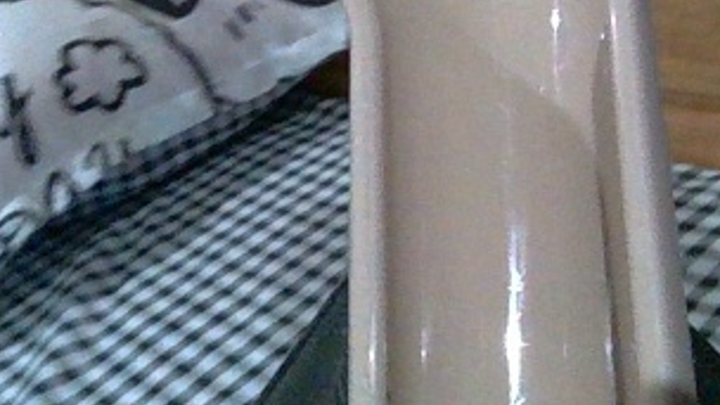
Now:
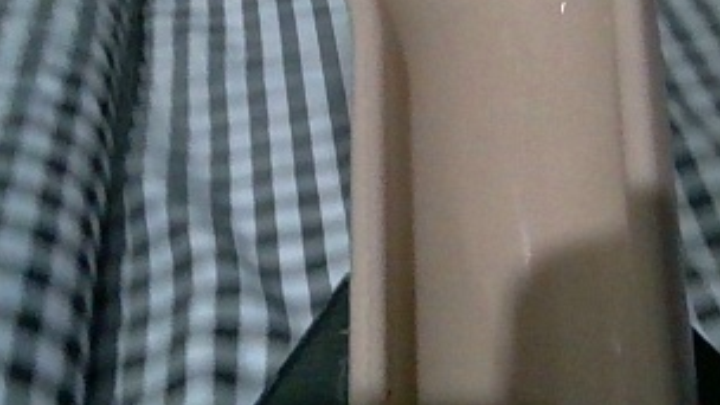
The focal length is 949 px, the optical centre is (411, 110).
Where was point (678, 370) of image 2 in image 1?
on the gripper
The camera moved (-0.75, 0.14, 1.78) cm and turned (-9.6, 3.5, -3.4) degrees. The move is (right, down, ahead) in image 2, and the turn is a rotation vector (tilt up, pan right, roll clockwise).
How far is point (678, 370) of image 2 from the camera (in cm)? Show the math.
Same point in image 1: it moves with the camera, so can't triangulate
Depth by eye ≈ 7.6 cm
